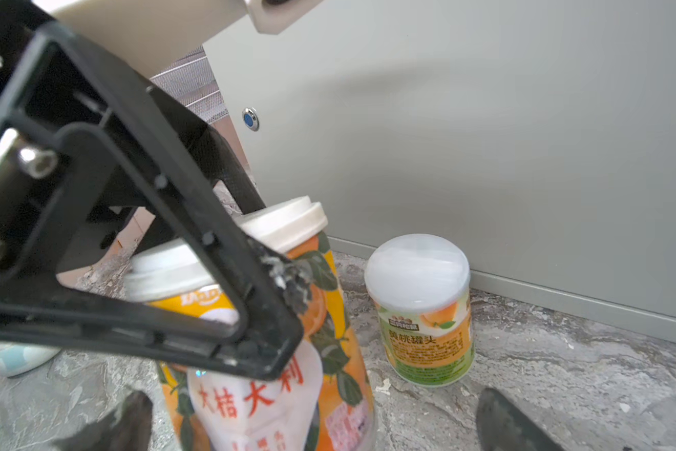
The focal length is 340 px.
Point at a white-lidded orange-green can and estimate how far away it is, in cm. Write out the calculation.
Pixel: (418, 272)
Edges: (377, 312), (469, 307)
Span in the image = sqrt((469 - 377)^2 + (312 - 307)^2) = 92 px
Real span ≈ 6.4 cm
Depth = focal length * real span / span in the image = 340 * 6.4 / 92 = 23.7 cm
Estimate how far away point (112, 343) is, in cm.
7.6
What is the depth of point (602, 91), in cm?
19.8
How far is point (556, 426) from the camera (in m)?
0.22
